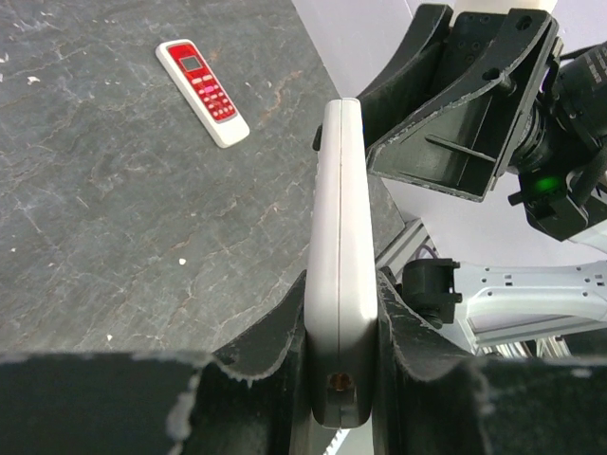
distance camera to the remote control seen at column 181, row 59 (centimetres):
47.1
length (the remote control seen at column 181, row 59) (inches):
5.3
